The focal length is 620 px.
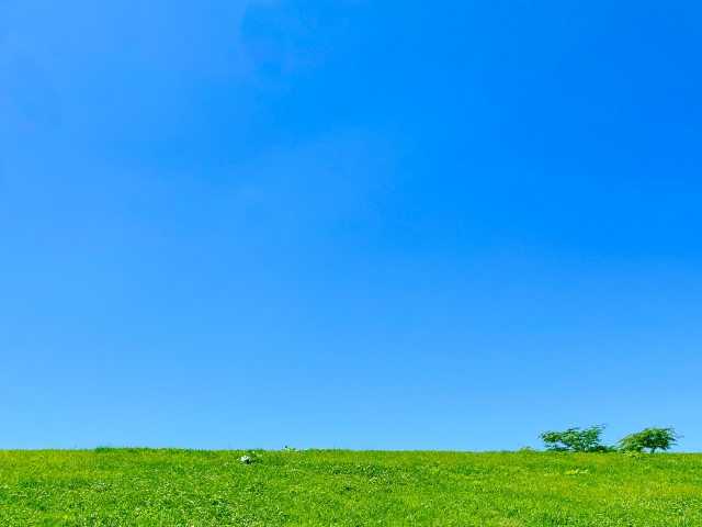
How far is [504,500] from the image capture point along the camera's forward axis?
64.9 feet

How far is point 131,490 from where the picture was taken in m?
18.9

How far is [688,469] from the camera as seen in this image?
24.9m

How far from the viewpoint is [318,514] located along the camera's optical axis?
58.3 feet

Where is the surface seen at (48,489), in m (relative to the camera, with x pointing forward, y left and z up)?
(18.75, 9.07, -6.77)

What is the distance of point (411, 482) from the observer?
70.6 feet

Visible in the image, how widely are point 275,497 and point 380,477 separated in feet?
14.6

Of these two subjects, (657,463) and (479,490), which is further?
(657,463)

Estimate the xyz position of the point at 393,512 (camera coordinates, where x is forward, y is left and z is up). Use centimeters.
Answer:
(1822, -123, -725)

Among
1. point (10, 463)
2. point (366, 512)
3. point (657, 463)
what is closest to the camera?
point (366, 512)

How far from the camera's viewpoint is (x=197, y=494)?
18812 millimetres

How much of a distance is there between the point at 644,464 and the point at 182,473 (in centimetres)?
1831

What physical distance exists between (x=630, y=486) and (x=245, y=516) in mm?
13621

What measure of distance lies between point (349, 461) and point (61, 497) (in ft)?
32.7

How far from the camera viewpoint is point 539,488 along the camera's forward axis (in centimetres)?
2147

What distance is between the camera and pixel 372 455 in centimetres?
2509

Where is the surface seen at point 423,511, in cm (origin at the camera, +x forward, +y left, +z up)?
(1833, -214, -726)

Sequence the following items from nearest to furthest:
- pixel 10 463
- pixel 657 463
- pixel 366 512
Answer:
pixel 366 512 → pixel 10 463 → pixel 657 463

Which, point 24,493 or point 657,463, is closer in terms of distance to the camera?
point 24,493

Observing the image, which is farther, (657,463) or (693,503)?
(657,463)

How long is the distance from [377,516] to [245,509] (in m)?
3.79

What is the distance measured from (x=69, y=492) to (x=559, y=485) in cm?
1607

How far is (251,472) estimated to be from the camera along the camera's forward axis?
21609 millimetres
